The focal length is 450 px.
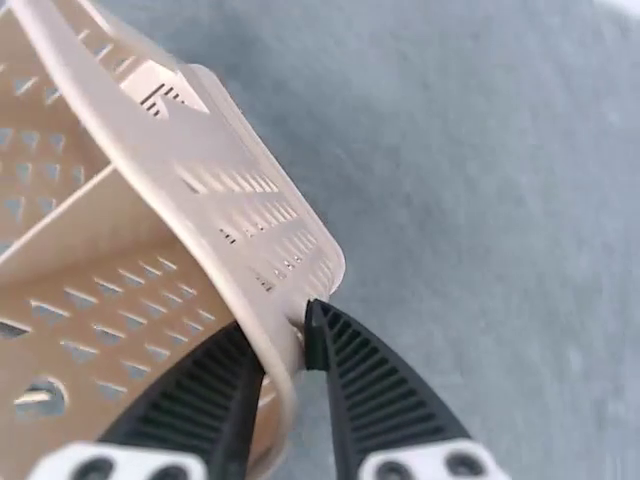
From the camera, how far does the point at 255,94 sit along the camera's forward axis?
0.949ft

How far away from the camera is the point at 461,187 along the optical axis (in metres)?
0.333

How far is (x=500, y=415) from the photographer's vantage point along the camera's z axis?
335 mm

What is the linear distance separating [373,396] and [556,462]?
13.19 inches

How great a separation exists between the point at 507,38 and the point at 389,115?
0.403 ft

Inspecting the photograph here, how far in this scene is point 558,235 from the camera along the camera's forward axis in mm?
358

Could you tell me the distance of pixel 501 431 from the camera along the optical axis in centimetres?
33.4

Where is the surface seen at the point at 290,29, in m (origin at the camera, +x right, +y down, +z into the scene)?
(-0.026, -0.139, 0.298)

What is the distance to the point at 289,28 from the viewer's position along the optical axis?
11.75 inches

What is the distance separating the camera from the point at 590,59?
1.236 ft

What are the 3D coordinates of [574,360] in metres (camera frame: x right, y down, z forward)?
(0.193, 0.095, 0.358)

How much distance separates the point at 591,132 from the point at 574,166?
0.035 m

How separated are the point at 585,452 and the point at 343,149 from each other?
1.000 ft

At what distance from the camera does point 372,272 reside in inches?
12.13

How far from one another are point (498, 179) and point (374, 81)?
12.0cm

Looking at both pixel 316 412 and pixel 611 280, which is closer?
pixel 316 412

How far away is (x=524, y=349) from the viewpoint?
0.344 m

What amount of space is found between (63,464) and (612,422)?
1.374ft

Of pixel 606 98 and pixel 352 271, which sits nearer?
pixel 352 271

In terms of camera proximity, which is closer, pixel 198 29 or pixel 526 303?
pixel 198 29

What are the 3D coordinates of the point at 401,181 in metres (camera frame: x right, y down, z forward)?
(0.051, -0.042, 0.318)
